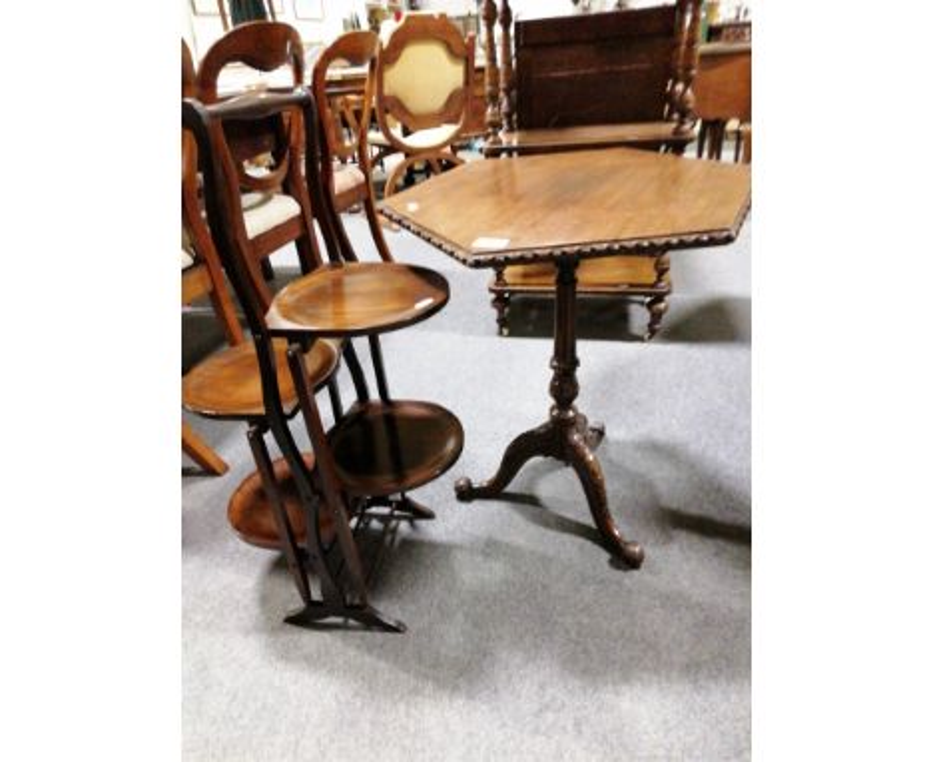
- Please tell me how long the mahogany table top at (577,208) is. (in m) Answer in a sentence.
- The object referred to as the mahogany table top at (577,208) is roughly 0.66 meters long.
- Between the mahogany table top at (577,208) and the scrolled foot at (347,615), how far is it in m? Answer in a sentence.
- The 3D distance between the scrolled foot at (347,615) and the mahogany table top at (577,208) comes to 0.95 meters.
- Find the depth of the scrolled foot at (347,615). (in m) Answer in a sentence.
- The z-distance from the camera to the scrolled foot at (347,615) is 1.56 meters.
